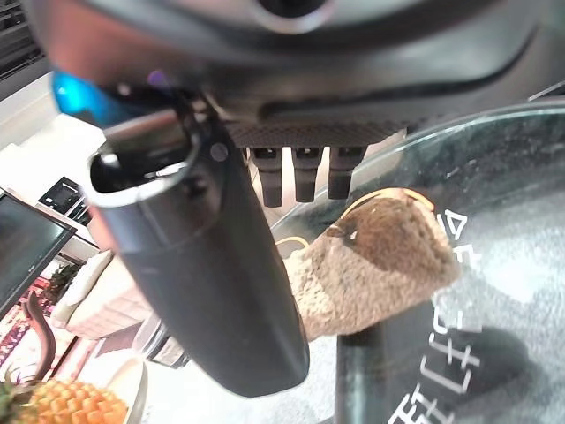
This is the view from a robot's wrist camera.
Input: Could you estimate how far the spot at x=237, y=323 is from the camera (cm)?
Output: 6.7 cm
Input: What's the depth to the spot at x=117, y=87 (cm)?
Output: 4.8 cm
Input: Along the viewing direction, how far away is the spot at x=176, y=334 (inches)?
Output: 2.7 in
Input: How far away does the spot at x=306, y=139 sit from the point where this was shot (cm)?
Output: 7.7 cm
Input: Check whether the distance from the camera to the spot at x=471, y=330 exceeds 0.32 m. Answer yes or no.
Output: No
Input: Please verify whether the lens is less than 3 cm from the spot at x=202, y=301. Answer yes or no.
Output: No
